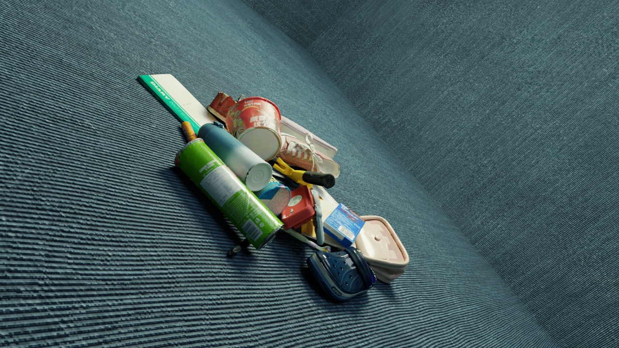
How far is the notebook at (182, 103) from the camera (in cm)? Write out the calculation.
Edge pixels: (140, 75), (197, 133)
Real size parallel to the image plane ≈ 19.7 cm
Apparent size = √((197 − 140)² + (133 − 75)²) = 81 px
Focal length ≈ 440 px
Depth = focal length × real size ÷ apparent size = 440 × 19.7 ÷ 81 = 107.0 cm
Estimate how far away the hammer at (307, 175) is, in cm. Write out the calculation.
Edge pixels: (273, 165), (334, 185)
Real size parallel to the image plane ≈ 15.7 cm
Apparent size = √((334 − 273)² + (185 − 165)²) = 64 px
Depth = focal length × real size ÷ apparent size = 440 × 15.7 ÷ 64 = 107.9 cm
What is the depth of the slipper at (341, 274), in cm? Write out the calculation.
Edge pixels: (319, 250), (350, 299)
Real size parallel to the image plane ≈ 12.7 cm
Apparent size = √((350 − 319)² + (299 − 250)²) = 58 px
Depth = focal length × real size ÷ apparent size = 440 × 12.7 ÷ 58 = 96.3 cm
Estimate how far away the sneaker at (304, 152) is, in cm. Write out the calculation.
Edge pixels: (277, 155), (339, 172)
Real size parallel to the image plane ≈ 17.9 cm
Apparent size = √((339 − 277)² + (172 − 155)²) = 64 px
Depth = focal length × real size ÷ apparent size = 440 × 17.9 ÷ 64 = 123.1 cm
